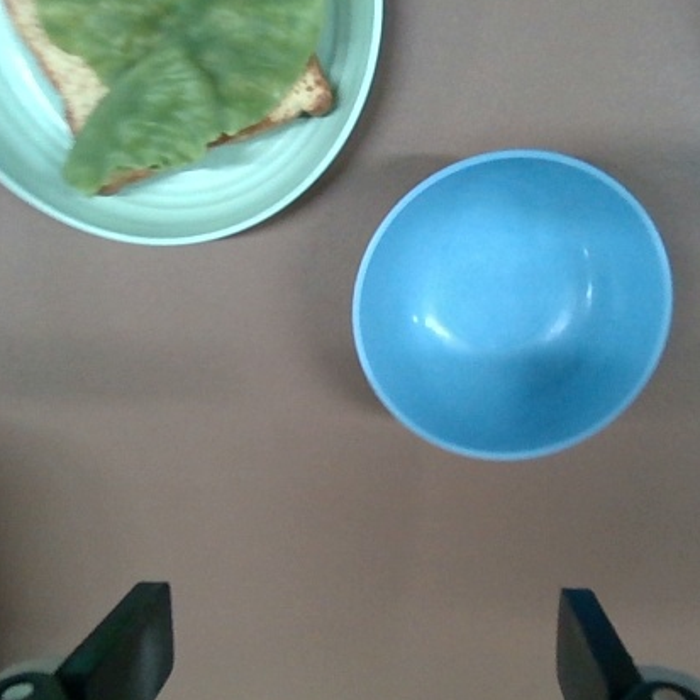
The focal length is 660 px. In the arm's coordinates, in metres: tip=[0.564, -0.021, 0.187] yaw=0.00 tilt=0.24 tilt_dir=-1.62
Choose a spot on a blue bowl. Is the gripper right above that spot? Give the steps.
Blue bowl: at (512, 299)
Going straight down, the gripper lands at: (386, 416)
Gap right in the picture ≈ 0.061 m
Gap up in the picture ≈ 0.041 m
Picture right, in the arm's axes = (cos(yaw), sin(yaw)) = (cos(0.00), sin(0.00)) = (1.000, 0.000)
Picture up, in the arm's axes = (-sin(yaw), cos(yaw)) = (0.000, 1.000)
Move = gap right · picture right + gap up · picture up = 0.061 · (1.000, 0.000) + 0.041 · (0.000, 1.000) = (0.061, 0.041) m
Target = tip + move = (0.564, -0.021) + (0.061, 0.041) = (0.625, 0.020) m
Distance to move = √(0.061² + 0.041²) = 0.073 m
Lined up (within 0.02 m)? 0.073 ≥ 0.02, so no
